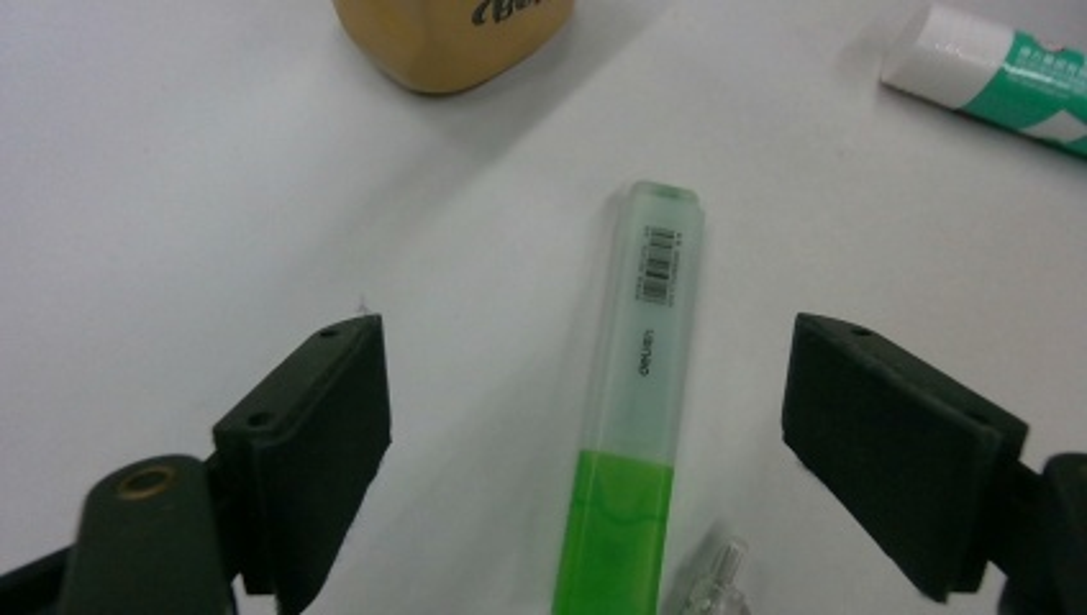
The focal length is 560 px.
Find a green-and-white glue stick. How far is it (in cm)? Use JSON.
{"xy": [972, 65], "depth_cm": 17.3}
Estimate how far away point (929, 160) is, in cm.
18.8
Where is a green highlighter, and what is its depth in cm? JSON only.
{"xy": [616, 524], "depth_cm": 13.4}
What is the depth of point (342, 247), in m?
0.17
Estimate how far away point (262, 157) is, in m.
0.18
